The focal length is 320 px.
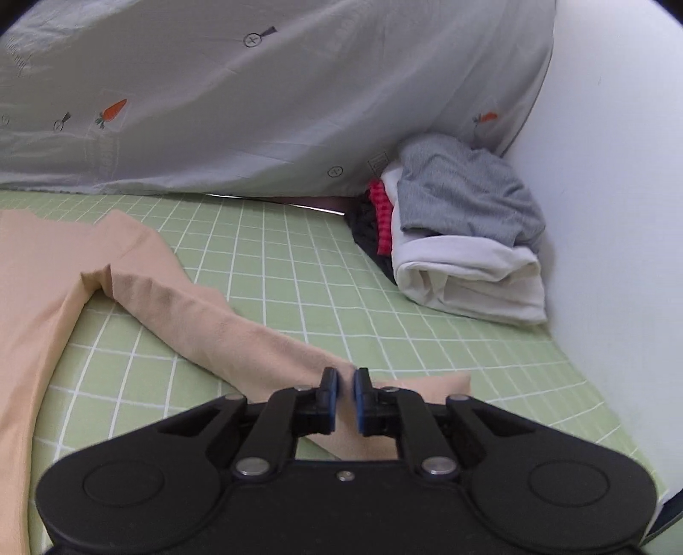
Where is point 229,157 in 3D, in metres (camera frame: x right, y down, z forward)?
(-0.203, -0.232, 0.471)

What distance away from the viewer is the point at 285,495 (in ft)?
0.156

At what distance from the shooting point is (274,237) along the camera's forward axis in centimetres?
45.2

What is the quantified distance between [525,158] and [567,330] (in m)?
0.338

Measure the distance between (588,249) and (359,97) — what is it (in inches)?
17.15

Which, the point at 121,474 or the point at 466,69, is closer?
the point at 121,474

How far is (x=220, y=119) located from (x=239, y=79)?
0.073m

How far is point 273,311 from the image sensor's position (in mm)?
311

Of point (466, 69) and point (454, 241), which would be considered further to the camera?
point (466, 69)

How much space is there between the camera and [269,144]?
470 mm

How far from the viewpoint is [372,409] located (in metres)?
0.091

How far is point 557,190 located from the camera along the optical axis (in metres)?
0.443

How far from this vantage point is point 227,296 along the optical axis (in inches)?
12.17

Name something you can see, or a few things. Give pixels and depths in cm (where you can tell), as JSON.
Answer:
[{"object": "white wall", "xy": [619, 214]}, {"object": "grey printed sheet", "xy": [255, 107], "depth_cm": 42.8}]

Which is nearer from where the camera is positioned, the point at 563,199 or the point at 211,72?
the point at 211,72

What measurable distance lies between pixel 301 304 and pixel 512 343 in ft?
0.940

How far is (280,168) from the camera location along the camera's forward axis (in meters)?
0.487

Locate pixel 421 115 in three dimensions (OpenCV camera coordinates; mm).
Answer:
(129, -322, 493)
